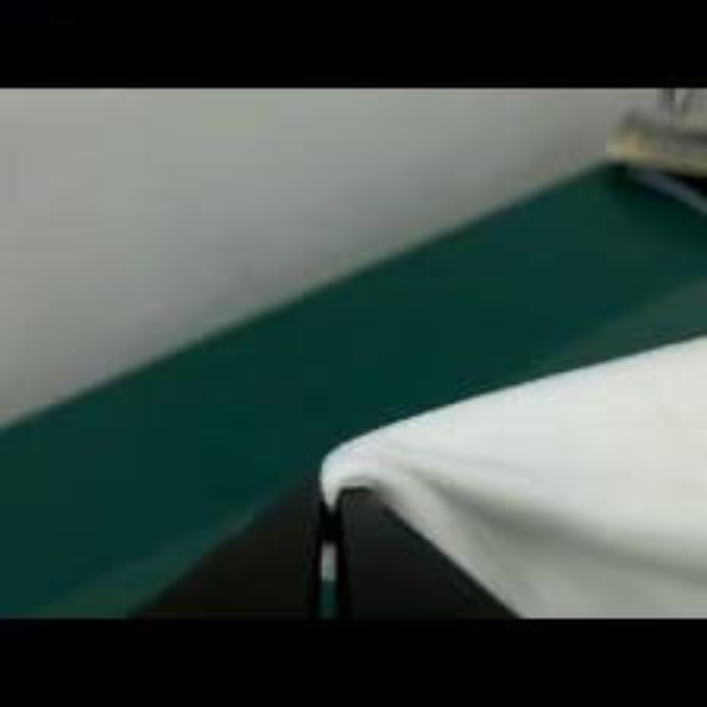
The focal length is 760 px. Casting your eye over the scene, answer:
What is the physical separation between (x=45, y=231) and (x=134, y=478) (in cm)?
24.6

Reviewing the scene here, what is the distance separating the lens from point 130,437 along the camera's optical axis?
0.752m

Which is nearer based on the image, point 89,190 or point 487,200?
point 89,190

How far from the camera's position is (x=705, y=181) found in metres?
0.924

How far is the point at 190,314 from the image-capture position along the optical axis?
84.5 cm

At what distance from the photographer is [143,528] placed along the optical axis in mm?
667

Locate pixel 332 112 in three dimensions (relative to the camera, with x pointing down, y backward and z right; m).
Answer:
(-0.264, -0.788, 0.003)

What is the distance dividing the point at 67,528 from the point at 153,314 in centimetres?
25.0

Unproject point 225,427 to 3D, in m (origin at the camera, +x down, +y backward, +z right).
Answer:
(0.060, -0.736, -0.101)

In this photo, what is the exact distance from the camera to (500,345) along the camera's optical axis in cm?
75.4

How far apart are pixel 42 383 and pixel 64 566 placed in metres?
0.230

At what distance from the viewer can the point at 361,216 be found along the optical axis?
886 mm

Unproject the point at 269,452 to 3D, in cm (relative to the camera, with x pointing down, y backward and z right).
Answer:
(8.1, -70.2, -5.5)

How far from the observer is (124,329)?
81.5 cm

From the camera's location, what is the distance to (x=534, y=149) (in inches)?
38.10

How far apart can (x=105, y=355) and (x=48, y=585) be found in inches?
10.61

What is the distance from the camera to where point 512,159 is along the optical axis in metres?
0.958

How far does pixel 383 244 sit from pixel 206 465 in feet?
1.229

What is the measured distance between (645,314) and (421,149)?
313mm

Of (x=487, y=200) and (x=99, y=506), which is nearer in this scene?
(x=99, y=506)
